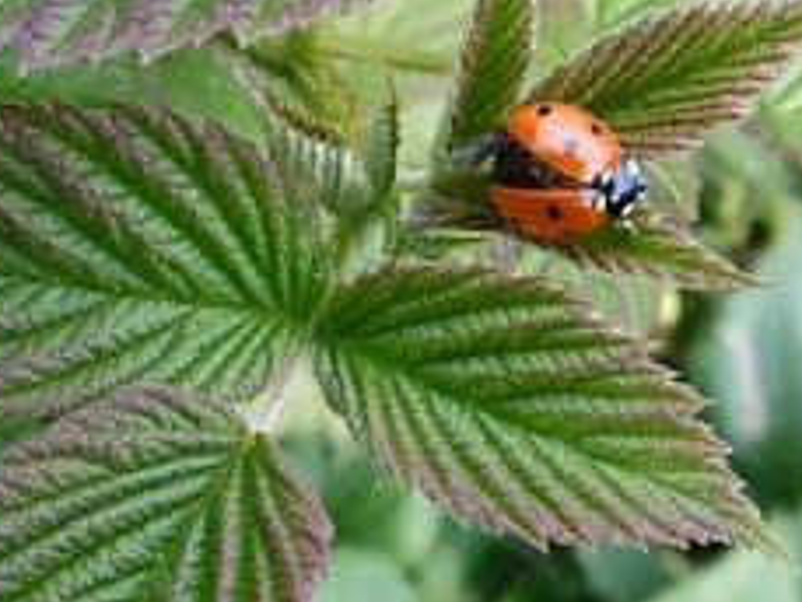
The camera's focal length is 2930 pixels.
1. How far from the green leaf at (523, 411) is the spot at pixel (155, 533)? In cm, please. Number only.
1.7
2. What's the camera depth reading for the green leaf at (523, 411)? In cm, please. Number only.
12.9
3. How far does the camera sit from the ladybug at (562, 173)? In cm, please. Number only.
12.5
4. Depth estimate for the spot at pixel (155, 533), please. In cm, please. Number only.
12.6
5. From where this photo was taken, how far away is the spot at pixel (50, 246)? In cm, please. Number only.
12.9
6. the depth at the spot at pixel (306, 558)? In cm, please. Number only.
12.6
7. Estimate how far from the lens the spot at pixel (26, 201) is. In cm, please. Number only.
12.9
